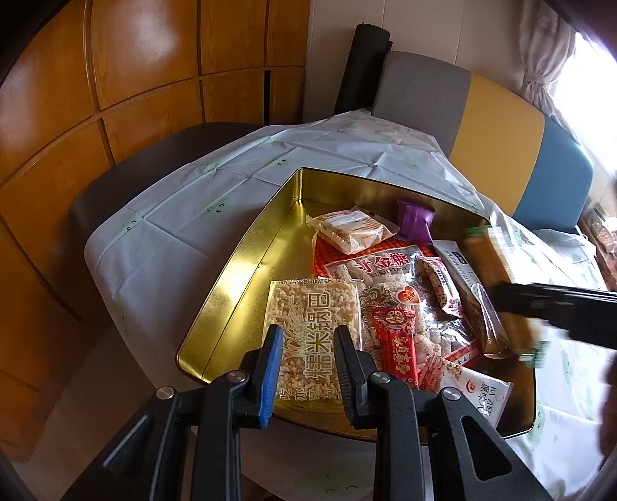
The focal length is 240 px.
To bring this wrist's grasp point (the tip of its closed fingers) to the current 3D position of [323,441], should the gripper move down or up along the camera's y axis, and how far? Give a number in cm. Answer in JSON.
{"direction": "down", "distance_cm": 9.5}

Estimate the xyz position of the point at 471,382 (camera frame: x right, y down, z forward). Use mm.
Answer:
(128, 88, 137)

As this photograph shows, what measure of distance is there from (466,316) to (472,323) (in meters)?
0.011

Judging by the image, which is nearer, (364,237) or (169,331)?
(169,331)

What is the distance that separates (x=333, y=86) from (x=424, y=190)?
43.88 inches

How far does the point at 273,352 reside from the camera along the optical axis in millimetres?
94

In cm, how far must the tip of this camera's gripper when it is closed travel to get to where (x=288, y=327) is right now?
4.7

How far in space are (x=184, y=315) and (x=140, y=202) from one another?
0.259 m

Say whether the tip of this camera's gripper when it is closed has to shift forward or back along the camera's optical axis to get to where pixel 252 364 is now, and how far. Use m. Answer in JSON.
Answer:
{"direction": "back", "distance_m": 0.043}

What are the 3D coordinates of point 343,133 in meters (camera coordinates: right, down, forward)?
(0.098, -0.364, 0.555)

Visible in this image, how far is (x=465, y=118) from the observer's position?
0.640 m

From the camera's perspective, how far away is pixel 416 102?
0.712m

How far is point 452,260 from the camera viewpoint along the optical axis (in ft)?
0.791

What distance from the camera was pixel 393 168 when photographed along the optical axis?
41.8cm

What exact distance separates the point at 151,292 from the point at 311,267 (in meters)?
0.178

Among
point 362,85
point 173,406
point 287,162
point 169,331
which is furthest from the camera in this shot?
point 362,85

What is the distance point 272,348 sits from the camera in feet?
0.313

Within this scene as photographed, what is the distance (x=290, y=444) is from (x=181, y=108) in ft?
2.969

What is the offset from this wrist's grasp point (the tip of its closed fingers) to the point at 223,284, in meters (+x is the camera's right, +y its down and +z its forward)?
(-0.065, -0.023, 0.047)

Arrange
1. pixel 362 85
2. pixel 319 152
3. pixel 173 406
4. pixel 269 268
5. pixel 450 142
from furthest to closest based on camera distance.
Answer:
pixel 362 85, pixel 450 142, pixel 319 152, pixel 269 268, pixel 173 406

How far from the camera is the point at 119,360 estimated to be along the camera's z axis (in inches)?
24.63

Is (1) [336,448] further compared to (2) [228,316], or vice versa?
(2) [228,316]

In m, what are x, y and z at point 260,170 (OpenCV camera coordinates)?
(-0.081, -0.174, 0.385)

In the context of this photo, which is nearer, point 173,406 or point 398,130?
point 173,406

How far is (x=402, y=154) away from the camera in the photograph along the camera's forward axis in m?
0.468

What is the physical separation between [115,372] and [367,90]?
61.44 inches

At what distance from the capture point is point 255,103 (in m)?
0.872
